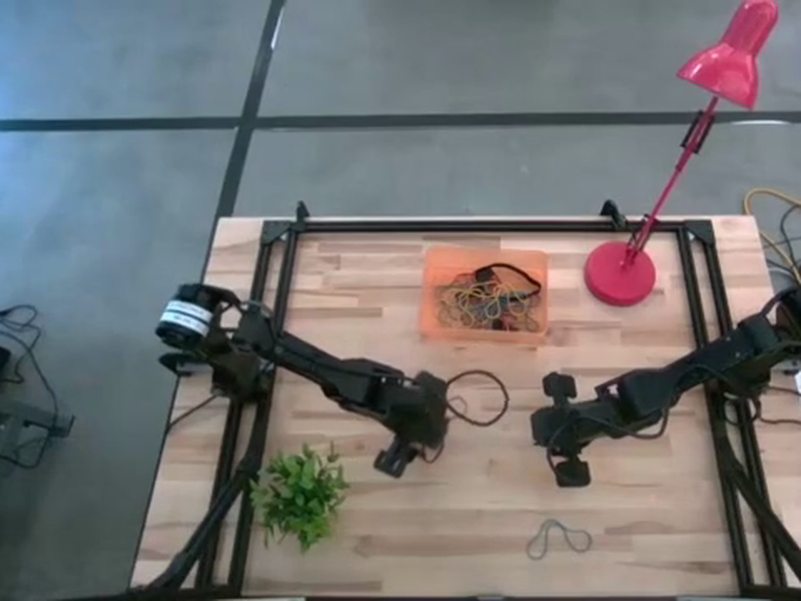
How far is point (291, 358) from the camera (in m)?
0.706
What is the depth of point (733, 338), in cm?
68.5
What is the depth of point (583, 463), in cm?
87.1
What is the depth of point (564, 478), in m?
0.846
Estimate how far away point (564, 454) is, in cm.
87.3
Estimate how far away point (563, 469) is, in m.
0.852
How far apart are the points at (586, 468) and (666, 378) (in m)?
0.228
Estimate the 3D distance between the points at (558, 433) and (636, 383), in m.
0.134
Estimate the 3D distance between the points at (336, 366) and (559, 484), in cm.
40.1
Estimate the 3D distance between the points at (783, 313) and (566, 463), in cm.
38.9
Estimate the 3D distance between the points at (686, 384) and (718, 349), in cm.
6.4
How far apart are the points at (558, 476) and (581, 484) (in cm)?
4.0
